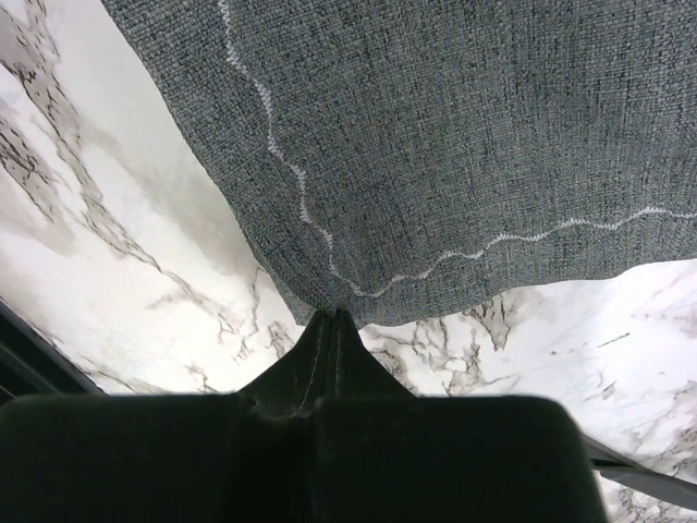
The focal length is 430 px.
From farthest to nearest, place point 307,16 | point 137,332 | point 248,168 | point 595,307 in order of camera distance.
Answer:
point 137,332 > point 595,307 > point 248,168 > point 307,16

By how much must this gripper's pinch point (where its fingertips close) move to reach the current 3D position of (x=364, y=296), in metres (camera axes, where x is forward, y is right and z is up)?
(0.005, 0.011, 0.008)

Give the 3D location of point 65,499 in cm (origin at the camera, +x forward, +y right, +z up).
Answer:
(2.9, -2.0, -1.6)

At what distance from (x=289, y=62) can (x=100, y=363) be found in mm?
184

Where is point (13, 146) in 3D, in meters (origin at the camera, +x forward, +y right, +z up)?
(0.137, -0.109, 0.038)

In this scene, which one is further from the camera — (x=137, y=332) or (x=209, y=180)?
(x=137, y=332)

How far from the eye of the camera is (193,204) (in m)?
0.148

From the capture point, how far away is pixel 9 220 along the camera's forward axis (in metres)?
0.157

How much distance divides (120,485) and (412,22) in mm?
111

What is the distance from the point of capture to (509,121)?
11.9 centimetres

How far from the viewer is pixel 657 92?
11.1 cm

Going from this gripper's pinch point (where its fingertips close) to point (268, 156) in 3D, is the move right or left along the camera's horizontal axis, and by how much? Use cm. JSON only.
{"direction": "left", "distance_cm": 1.8}

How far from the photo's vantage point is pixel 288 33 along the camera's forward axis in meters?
0.106

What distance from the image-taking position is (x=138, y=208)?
5.92 inches

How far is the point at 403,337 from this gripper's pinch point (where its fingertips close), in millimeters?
51

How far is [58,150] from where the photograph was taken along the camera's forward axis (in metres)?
0.137

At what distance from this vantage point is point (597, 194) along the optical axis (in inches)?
5.11

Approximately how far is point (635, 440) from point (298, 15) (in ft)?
0.891

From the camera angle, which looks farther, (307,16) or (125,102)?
(125,102)

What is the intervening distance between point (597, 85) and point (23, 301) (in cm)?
23.1

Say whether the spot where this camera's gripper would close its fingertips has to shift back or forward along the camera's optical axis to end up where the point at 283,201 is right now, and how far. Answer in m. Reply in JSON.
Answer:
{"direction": "back", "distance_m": 0.018}

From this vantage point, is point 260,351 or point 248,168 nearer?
point 248,168

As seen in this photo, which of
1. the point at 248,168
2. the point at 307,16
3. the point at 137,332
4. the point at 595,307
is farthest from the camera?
the point at 137,332

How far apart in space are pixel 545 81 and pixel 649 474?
265 mm

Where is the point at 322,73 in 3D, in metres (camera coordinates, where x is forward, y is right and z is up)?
(0.111, -0.007, 0.050)

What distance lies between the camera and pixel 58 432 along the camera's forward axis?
1.27 inches

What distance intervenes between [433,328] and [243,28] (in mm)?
132
